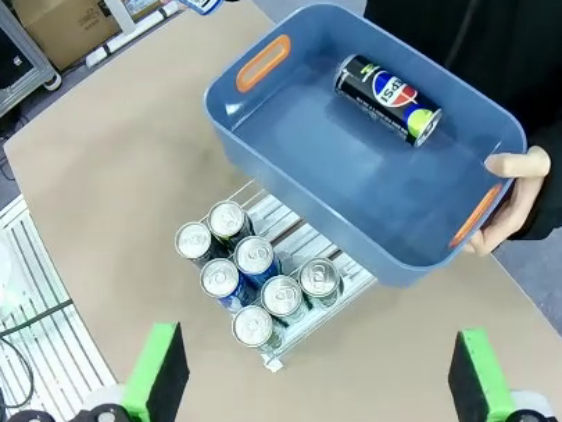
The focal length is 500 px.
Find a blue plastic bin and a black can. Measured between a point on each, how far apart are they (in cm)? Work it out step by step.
Blue plastic bin: at (398, 204), depth ≈ 53.3 cm
Black can: at (380, 93), depth ≈ 52.7 cm
Gap in the image plane ≈ 12.1 cm
Depth gap = 53.3 − 52.7 = 0.6 cm
Distance = √(gap in the image plane² + depth gap²) = √(12.1² + 0.6²) = 12.1 cm
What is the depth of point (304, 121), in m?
0.574
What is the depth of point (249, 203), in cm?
81.7
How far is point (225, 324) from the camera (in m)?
0.752
